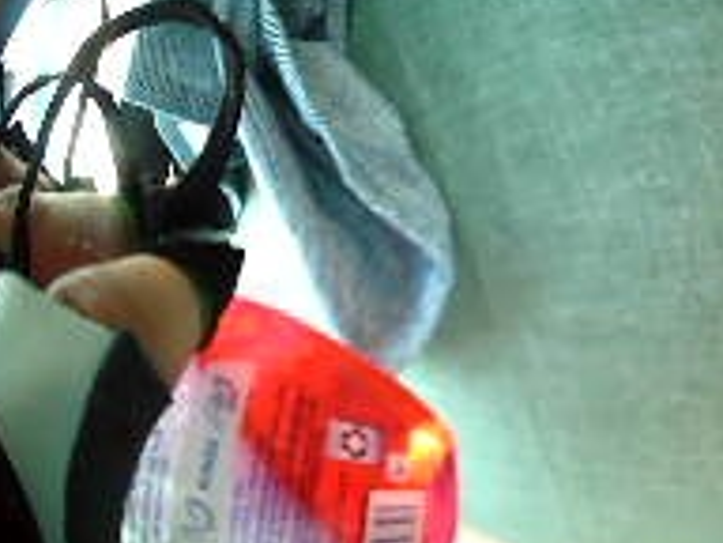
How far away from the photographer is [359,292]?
0.409ft

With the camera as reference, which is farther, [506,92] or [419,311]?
[419,311]

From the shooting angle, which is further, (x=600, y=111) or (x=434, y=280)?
(x=434, y=280)

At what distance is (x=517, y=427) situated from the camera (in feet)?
0.421

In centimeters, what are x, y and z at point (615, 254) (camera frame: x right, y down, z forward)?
(7.4, -0.4, 7.0)

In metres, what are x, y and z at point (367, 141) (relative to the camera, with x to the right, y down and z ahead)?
(0.000, -0.043, 0.097)

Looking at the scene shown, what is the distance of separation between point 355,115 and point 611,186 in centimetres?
8.5

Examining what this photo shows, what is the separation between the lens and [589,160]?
6.7cm

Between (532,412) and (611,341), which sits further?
(532,412)

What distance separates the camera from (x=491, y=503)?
0.581ft

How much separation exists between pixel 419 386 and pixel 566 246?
0.123 meters

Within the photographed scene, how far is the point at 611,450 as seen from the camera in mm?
90

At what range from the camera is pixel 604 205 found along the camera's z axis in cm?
6.8

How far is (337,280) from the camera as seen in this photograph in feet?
0.399

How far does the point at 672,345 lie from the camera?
6.1 cm

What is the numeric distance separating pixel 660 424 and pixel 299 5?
0.223 metres

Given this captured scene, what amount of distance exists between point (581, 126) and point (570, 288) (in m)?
0.053

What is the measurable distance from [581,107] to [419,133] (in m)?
0.060

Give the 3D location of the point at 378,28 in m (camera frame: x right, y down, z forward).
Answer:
(0.000, -0.099, 0.102)

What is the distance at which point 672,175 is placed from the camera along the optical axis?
4.9 centimetres

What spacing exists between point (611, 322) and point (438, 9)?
4.98 inches
